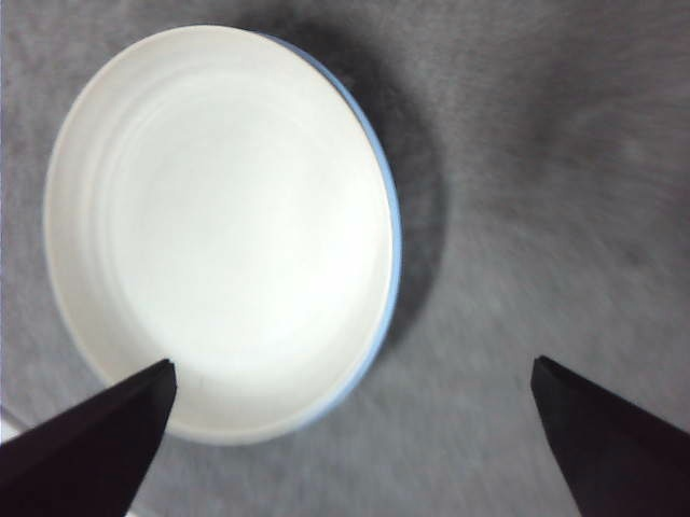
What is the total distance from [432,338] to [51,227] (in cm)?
21.7

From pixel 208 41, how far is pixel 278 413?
0.586 feet

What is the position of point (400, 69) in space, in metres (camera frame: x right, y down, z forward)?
(0.021, -0.083, 0.215)

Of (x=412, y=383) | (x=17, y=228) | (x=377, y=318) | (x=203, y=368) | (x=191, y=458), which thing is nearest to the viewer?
(x=377, y=318)

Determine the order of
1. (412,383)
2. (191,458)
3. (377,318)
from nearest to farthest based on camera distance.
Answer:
(377,318), (412,383), (191,458)

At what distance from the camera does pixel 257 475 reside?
28.1cm

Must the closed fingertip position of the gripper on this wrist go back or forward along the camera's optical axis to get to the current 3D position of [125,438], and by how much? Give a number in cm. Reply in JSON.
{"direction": "back", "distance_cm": 2.3}

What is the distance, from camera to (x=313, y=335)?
241 millimetres

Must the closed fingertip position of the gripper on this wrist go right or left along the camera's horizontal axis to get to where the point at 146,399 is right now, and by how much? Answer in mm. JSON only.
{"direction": "left", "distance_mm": 46}

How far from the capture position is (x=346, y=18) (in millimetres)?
223

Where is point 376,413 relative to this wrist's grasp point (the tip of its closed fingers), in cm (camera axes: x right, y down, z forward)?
(1.0, 4.8, 11.8)

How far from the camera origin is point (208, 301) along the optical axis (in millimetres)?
267

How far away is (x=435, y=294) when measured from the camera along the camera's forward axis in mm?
220

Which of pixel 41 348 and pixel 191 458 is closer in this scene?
pixel 191 458

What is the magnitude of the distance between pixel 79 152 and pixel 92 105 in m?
0.028

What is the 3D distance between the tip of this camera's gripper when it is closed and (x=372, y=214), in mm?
104

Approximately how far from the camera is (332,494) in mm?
258

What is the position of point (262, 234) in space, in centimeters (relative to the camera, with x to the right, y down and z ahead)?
(-4.6, -1.1, 24.6)

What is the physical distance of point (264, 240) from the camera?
246 mm

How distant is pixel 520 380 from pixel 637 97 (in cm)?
11.9

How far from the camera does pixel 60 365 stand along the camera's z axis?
35.4 centimetres

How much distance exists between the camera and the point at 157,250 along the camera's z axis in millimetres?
280

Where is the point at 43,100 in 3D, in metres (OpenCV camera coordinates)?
(-0.210, -0.106, 0.330)

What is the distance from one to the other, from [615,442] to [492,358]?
12.4 centimetres

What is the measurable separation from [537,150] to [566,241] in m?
0.038

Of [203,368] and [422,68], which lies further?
[203,368]

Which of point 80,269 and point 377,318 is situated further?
point 80,269
